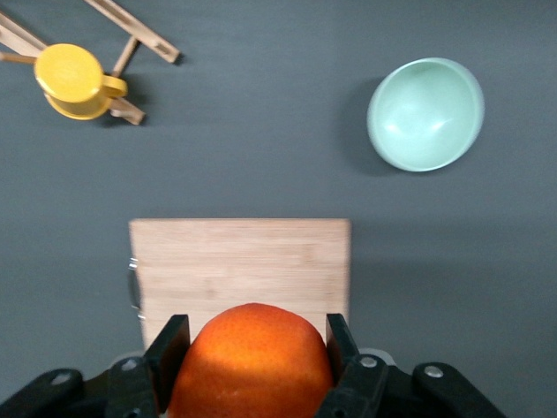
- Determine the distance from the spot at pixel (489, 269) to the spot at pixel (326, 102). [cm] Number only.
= 35.3
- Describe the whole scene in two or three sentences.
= A black gripper holds a round orange fruit at the bottom of the view, above a light wooden board on a plain grey surface. A pale green bowl sits at the upper right, and a yellow mug hangs on a wooden rack at the upper left.
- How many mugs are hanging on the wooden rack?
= One
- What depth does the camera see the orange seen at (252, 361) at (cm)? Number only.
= 11.9
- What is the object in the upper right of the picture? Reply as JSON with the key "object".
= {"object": "bowl"}
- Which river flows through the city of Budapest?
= The Danube
